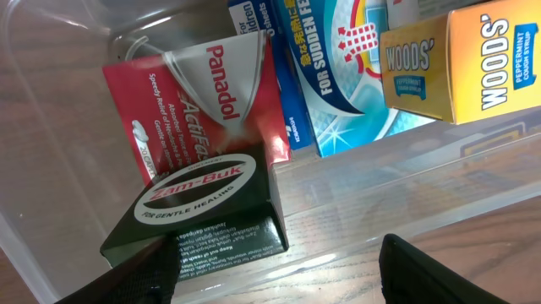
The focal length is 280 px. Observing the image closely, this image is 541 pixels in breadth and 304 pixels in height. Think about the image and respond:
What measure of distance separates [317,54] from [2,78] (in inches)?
7.53

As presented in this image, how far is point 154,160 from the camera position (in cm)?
15.3

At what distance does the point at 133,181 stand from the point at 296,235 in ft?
0.40

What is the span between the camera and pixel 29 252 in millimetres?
195

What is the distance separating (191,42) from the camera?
0.17m

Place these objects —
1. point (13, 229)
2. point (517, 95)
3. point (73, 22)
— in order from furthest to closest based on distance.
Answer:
point (13, 229), point (73, 22), point (517, 95)

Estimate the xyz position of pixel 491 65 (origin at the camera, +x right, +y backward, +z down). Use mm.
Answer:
(80, -99, -32)

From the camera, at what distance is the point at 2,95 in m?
0.17

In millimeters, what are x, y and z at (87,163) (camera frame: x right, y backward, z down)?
(-124, -182, 7)

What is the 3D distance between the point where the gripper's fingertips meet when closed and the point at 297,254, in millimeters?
121

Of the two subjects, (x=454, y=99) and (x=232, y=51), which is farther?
(x=232, y=51)

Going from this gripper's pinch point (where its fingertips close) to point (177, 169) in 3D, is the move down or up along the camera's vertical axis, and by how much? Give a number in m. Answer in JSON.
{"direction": "up", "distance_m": 0.025}

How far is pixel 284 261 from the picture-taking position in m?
0.21

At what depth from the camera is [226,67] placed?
5.55 inches

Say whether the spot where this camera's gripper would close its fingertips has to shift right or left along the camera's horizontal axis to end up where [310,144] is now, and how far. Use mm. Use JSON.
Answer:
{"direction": "right", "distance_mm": 27}

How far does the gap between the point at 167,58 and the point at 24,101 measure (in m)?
0.11

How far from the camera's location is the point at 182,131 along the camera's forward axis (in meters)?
0.15

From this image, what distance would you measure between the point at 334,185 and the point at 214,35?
0.13 m

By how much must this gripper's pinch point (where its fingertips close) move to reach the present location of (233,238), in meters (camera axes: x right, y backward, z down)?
(-0.013, -0.005, -0.002)

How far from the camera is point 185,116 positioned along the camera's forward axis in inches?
5.77

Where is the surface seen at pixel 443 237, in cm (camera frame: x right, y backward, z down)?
(13.1, -20.9, 6.5)

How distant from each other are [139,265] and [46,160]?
15.7cm

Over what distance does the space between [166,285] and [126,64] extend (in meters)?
0.11

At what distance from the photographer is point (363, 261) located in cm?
21.0

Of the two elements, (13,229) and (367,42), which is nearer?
(367,42)

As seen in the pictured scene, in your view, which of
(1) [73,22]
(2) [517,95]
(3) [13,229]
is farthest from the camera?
(3) [13,229]
